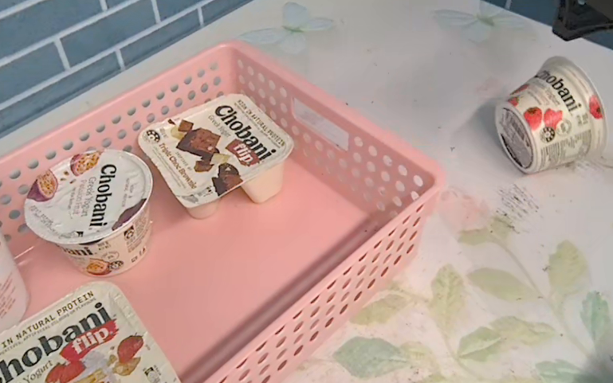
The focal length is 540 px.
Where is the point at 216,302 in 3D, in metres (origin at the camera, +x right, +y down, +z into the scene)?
(-0.068, 0.080, 0.406)

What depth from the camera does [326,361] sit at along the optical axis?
0.37 m

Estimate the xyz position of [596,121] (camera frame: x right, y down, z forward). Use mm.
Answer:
(256, -56, 466)

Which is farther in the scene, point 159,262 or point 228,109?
point 228,109

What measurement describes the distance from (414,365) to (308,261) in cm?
11.3

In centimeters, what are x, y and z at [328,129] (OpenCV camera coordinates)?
(1.8, -4.6, 44.1)

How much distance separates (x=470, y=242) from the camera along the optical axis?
0.44 metres

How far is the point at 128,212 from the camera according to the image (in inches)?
15.58

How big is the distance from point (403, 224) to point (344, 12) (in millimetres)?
405

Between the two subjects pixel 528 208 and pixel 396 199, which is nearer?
pixel 396 199

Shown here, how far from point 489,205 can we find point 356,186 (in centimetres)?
11.9

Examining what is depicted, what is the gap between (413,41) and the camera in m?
0.65

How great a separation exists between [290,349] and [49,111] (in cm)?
38.7

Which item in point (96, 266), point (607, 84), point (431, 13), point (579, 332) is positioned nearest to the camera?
point (579, 332)

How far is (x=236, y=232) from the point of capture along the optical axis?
44.9 centimetres

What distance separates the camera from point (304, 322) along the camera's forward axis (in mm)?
338

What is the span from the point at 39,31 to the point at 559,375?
1.849 feet

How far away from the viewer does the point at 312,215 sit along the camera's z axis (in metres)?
0.46

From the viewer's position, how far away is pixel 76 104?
0.58 meters

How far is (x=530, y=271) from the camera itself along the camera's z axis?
0.42 metres

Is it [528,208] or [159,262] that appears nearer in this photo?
[159,262]

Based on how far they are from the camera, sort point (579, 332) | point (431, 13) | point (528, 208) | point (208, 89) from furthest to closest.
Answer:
1. point (431, 13)
2. point (208, 89)
3. point (528, 208)
4. point (579, 332)

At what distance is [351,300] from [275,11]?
17.34 inches
